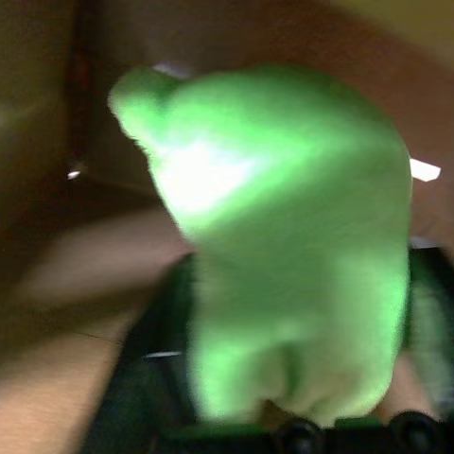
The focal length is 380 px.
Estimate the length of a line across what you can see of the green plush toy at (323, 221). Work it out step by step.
True size ≈ 4.8 cm
Opposite edges: (195, 258), (410, 197)
Size in pixels = sqrt((410 - 195)^2 + (258 - 197)^2) = 223 px
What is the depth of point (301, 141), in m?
0.071
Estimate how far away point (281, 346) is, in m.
0.071
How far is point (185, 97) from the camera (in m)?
0.074
